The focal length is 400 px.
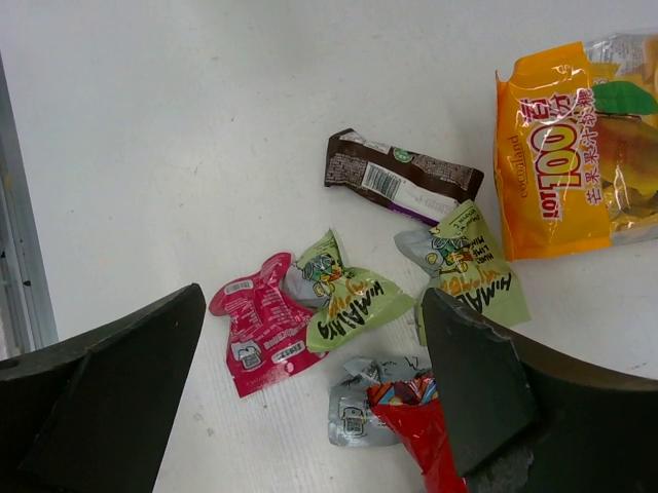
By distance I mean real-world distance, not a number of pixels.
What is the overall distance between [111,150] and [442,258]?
12.21 inches

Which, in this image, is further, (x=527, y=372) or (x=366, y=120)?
(x=366, y=120)

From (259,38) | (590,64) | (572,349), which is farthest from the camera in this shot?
(259,38)

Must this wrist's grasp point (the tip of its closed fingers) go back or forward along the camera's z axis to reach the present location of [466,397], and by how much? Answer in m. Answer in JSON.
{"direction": "back", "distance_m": 0.044}

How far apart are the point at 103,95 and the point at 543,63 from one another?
1.230 feet

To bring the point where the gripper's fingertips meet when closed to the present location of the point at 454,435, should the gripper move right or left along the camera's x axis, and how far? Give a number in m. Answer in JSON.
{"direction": "right", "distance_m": 0.042}

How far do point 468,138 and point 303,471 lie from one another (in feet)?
0.987

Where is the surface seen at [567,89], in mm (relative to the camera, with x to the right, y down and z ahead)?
(147, -101, 247)

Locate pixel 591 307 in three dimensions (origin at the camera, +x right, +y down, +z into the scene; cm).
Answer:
(20.4, 4.3, 30.9)

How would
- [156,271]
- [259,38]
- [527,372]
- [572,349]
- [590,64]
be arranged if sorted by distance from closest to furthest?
[527,372] < [590,64] < [572,349] < [156,271] < [259,38]

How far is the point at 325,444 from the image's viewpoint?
0.307 meters

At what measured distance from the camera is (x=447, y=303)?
0.412 feet

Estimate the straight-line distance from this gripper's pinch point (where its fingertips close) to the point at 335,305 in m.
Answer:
0.154

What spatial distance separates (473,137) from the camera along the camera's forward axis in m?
0.341

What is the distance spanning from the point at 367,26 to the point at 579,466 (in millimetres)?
391

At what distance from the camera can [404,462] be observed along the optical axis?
11.81 inches

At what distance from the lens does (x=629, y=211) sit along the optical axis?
0.250 m

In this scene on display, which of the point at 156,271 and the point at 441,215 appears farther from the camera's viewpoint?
the point at 156,271

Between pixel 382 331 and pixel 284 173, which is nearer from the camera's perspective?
pixel 382 331

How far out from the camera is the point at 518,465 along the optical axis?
0.251ft

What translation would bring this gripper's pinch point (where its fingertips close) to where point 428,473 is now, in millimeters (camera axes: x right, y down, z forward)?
(62, 109, 76)

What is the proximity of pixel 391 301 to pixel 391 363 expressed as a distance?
47mm

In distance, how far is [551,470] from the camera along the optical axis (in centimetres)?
6.8

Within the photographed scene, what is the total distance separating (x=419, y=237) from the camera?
322 millimetres

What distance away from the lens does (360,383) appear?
278 mm

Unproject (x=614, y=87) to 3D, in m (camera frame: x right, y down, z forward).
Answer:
(0.176, -0.102, 0.246)

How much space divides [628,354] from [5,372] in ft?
1.211
